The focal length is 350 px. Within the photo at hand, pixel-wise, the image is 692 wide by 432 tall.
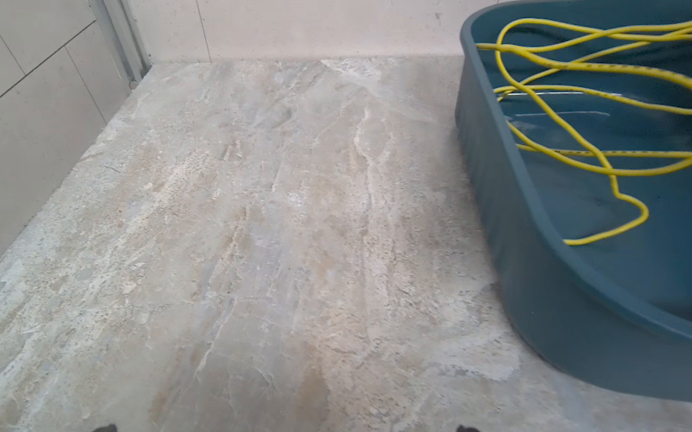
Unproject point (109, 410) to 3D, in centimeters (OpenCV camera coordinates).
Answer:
(-11.4, 8.8, 14.6)

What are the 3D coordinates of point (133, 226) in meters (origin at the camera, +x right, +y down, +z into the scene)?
(-0.148, 0.007, 0.222)

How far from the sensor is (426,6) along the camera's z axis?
1.267 ft

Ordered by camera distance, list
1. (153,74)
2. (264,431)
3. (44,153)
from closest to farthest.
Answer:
(264,431) < (44,153) < (153,74)

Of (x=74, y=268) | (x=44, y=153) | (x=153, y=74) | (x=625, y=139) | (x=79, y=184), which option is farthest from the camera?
(x=153, y=74)

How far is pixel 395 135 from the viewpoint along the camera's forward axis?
28.8cm

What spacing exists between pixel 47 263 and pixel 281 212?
0.159 m

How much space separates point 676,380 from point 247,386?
16.3cm

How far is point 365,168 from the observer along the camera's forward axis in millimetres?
262

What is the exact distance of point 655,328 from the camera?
0.118m

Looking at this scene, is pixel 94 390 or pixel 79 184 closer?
pixel 94 390

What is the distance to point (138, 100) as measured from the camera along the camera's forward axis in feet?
1.091

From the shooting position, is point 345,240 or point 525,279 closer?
point 525,279

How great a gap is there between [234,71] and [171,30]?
4.45 inches

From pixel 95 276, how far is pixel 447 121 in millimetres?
276

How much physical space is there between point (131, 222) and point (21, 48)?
207 millimetres

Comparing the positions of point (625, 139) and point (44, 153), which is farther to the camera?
point (44, 153)

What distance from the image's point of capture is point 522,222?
0.513 feet

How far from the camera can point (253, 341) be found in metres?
0.173

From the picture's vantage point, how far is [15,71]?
27.1 centimetres

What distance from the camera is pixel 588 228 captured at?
0.220m

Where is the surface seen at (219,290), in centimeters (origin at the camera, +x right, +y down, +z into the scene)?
(-7.4, 4.1, 19.2)

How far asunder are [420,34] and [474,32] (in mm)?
158
